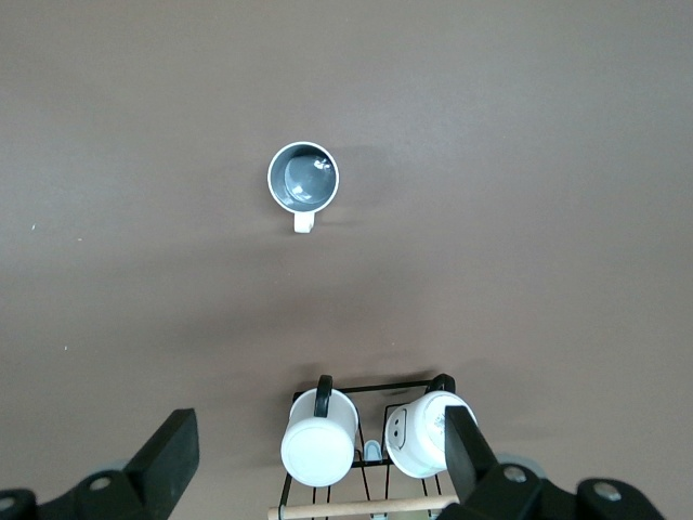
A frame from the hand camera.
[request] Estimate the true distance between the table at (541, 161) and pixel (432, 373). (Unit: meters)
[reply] 0.339 meters.
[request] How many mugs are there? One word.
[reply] Three
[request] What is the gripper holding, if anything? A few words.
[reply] Nothing clearly held
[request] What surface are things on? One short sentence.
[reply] They are on a plain, smooth greyish-brown surface.
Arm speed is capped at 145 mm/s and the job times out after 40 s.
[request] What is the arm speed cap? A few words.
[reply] 145 mm/s
